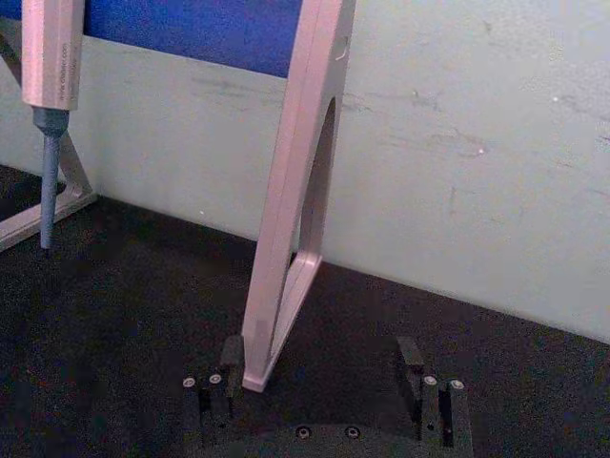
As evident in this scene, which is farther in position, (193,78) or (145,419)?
(193,78)

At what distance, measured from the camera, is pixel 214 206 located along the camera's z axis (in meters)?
0.428

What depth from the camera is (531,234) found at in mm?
342

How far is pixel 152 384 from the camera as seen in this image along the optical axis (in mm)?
263

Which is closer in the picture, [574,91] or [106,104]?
[574,91]

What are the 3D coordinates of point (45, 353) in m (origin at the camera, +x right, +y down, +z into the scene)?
(-0.187, 0.090, 0.270)

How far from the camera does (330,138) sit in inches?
10.50

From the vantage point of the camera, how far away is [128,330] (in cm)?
29.7

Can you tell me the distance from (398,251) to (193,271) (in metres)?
0.208

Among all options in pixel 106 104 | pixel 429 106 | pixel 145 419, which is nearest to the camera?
pixel 145 419

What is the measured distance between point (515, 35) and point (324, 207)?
0.642 ft

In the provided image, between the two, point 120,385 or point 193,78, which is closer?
point 120,385

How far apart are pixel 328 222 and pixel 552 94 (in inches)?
8.61

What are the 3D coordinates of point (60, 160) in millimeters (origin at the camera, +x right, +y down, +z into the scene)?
(-261, -74, 401)

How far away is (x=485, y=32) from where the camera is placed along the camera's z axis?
27.7cm

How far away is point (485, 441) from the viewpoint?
26.4 centimetres

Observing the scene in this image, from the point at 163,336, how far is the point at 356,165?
225 mm

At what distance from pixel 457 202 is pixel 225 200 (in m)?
0.241

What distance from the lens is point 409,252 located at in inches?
15.17

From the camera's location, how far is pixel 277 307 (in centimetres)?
24.8

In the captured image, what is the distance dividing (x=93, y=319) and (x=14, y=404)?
0.250 feet

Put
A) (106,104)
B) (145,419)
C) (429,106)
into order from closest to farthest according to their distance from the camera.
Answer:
1. (145,419)
2. (429,106)
3. (106,104)

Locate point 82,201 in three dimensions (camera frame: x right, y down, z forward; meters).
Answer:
(-0.252, -0.031, 0.427)
